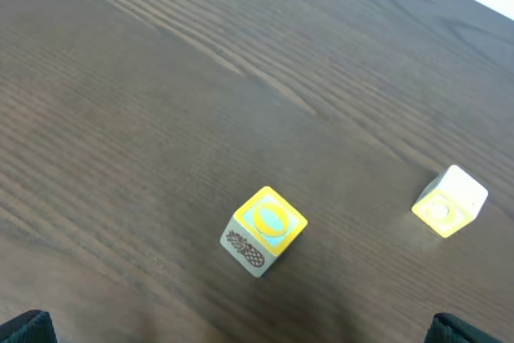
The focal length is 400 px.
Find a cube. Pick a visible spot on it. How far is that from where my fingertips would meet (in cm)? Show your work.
Where the fingertips would meet: at (232, 333), depth ≈ 9.5 cm
Cube: at (267, 223), depth ≈ 19.7 cm
Forward = object depth - fingertip depth = 19.7 - 9.5 = 10.2 cm
Right of the fingertips ≈ 1.6 cm
Down from the fingertips ≈ -1.8 cm
Distance = sqrt(forward^2 + right^2 + down^2) = sqrt(10.2^2 + 1.6^2 + (-1.8)^2) = 10.5 cm
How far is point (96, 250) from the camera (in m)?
0.20
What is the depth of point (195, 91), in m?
0.28
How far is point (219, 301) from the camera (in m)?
0.20
